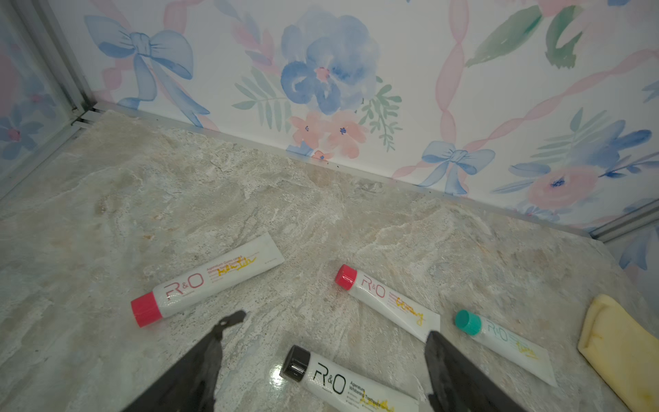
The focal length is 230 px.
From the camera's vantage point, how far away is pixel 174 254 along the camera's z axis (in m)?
0.278

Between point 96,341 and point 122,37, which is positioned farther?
point 122,37

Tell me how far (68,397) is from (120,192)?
0.681 feet

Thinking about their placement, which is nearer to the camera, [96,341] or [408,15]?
[96,341]

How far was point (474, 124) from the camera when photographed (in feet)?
1.345

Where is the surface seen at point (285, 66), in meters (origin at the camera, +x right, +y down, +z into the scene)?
(-0.063, -0.199, 0.351)

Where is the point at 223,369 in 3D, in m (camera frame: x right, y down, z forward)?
(-0.103, 0.154, 0.233)

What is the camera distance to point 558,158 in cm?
46.1

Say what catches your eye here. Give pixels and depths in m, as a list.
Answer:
- black-capped tube (342, 383): 0.233 m

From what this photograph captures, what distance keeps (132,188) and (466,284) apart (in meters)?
0.514

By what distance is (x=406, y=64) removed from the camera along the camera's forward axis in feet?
1.129

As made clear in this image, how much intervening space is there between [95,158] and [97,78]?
0.489ft

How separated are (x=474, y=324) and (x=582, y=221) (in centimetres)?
54.4

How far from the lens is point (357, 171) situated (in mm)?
463

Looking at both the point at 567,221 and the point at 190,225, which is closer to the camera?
the point at 190,225

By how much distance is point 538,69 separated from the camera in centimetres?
34.5

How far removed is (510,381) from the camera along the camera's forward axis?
308mm

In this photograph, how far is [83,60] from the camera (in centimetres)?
35.4
